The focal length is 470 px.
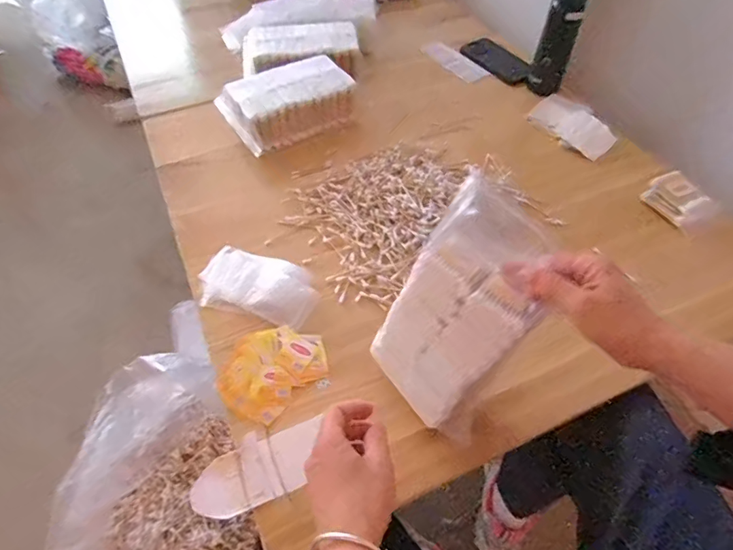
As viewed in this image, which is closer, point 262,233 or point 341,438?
point 341,438

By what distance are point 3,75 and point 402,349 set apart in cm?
214.3

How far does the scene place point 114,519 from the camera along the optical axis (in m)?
0.836

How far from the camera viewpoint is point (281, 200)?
0.715 m

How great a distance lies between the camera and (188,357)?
34.48 inches

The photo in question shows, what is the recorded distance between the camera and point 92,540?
2.652 ft

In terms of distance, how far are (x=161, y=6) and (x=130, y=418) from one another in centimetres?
87.6

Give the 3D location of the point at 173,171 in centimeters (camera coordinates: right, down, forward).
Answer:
(-31.3, -16.8, 76.4)

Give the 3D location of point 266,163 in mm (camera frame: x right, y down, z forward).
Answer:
(-163, -182, 773)

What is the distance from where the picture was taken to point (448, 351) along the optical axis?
1.454 ft

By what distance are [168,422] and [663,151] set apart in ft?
3.266

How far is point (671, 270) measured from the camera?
657mm

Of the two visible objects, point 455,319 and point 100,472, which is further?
point 100,472

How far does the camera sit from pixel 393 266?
24.78 inches

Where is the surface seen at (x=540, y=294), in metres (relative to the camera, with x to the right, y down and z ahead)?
(0.144, 0.016, 0.391)

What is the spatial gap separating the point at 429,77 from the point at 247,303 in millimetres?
577

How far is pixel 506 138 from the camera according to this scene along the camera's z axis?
2.512ft

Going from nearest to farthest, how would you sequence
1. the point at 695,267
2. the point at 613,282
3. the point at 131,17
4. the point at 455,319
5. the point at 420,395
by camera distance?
the point at 613,282
the point at 455,319
the point at 420,395
the point at 695,267
the point at 131,17

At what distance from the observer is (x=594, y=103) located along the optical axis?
0.804 metres

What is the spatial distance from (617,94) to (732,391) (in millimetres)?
606

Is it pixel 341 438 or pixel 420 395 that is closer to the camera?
pixel 341 438

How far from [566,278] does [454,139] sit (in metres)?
0.448

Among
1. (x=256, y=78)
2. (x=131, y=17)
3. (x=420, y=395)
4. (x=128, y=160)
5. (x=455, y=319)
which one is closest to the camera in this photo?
(x=455, y=319)
